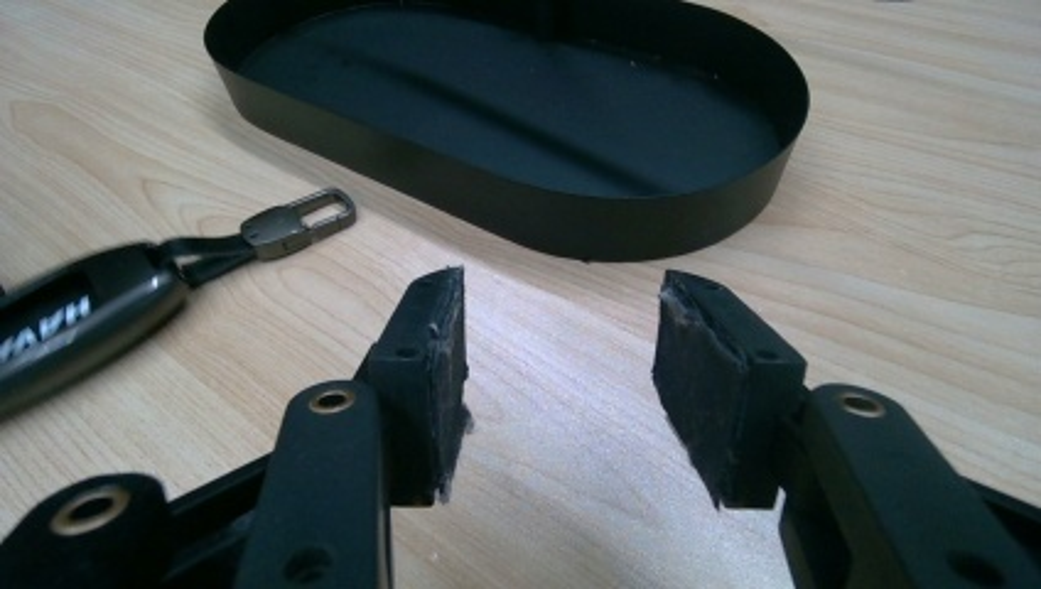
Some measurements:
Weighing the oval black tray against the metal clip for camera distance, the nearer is the metal clip.
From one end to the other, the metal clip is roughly 4 cm.
